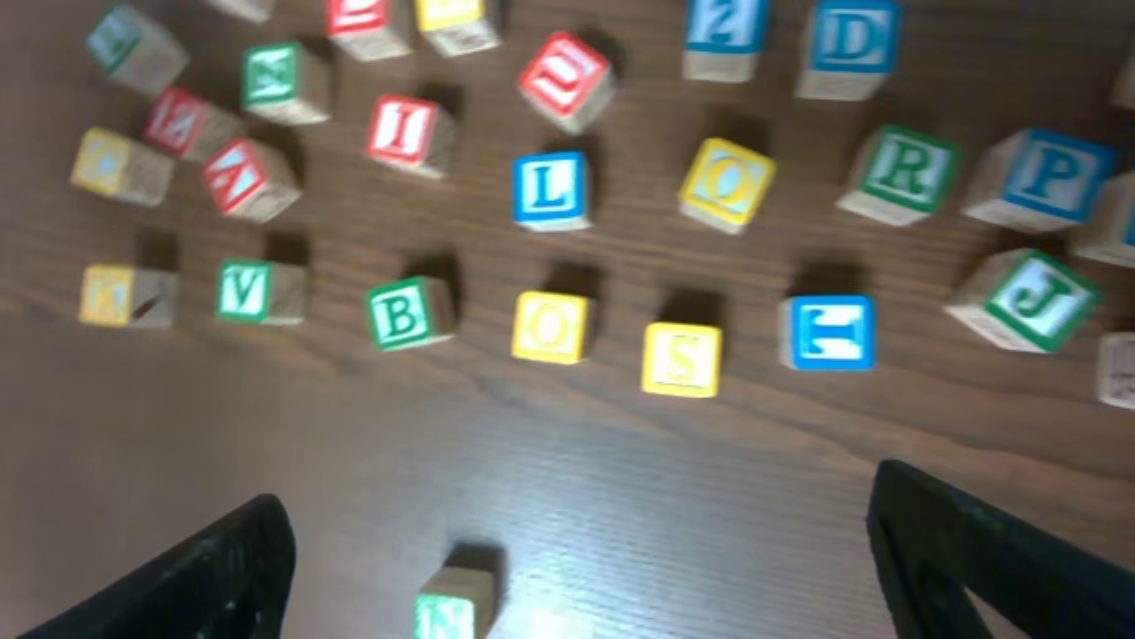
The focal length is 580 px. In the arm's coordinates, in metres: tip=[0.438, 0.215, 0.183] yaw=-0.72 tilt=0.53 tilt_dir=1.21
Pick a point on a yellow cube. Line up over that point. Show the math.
Yellow cube: at (683, 345)
Where the gripper would land: (641, 414)
Offset right in the picture ≈ 0.021 m
Offset up in the picture ≈ 0.033 m
Picture right, in the arm's axes = (cos(yaw), sin(yaw)) = (cos(-0.72), sin(-0.72)) = (0.752, -0.659)
Picture up, in the arm's axes = (-sin(yaw), cos(yaw)) = (0.659, 0.752)
Move = offset right × picture right + offset up × picture up = 0.021 × (0.752, -0.659) + 0.033 × (0.659, 0.752) = (0.038, 0.011) m
Target = tip + move = (0.438, 0.215) + (0.038, 0.011) = (0.476, 0.226) m
Length of the move = √(0.038² + 0.011²) = 0.040 m
Lined up before moving (within 0.02 m)? 0.040 ≥ 0.02, so no
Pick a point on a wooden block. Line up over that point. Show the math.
Wooden block: at (731, 176)
Where the gripper would land: (641, 414)
Offset right in the picture ≈ 0.041 m
Offset up in the picture ≈ 0.104 m
Picture right, in the arm's axes = (cos(yaw), sin(yaw)) = (cos(-0.72), sin(-0.72)) = (0.752, -0.659)
Picture up, in the arm's axes = (-sin(yaw), cos(yaw)) = (0.659, 0.752)
Move = offset right × picture right + offset up × picture up = 0.041 × (0.752, -0.659) + 0.104 × (0.659, 0.752) = (0.099, 0.051) m
Target = tip + move = (0.438, 0.215) + (0.099, 0.051) = (0.537, 0.266) m
Length of the move = √(0.099² + 0.051²) = 0.111 m
Lined up before moving (within 0.02 m)? 0.111 ≥ 0.02, so no
